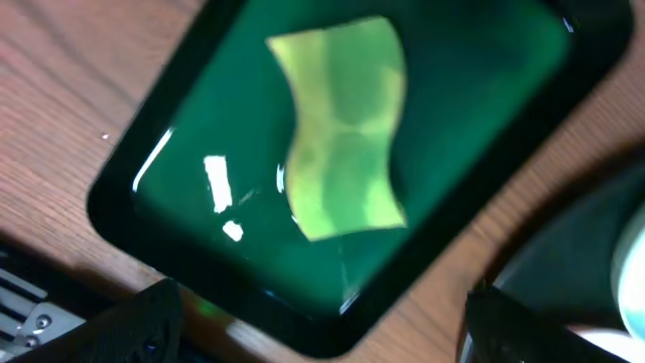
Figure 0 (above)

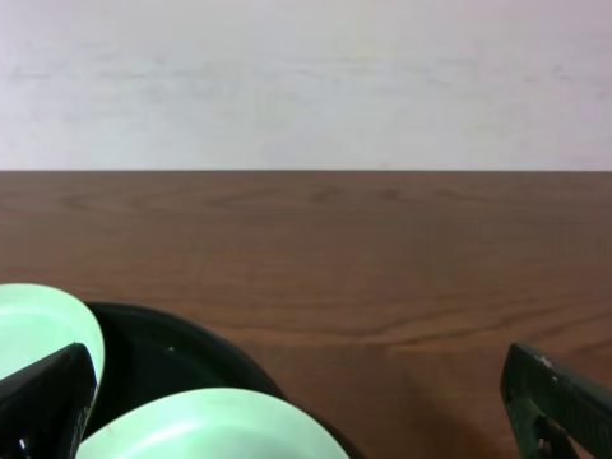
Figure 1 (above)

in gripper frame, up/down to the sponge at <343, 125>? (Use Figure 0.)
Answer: up by 1.8 cm
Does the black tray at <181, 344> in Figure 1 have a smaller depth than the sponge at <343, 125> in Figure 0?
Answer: no
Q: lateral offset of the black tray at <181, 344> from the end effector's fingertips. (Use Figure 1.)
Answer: left by 8.5 cm
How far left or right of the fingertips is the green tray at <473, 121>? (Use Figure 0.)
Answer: right by 9.9 cm
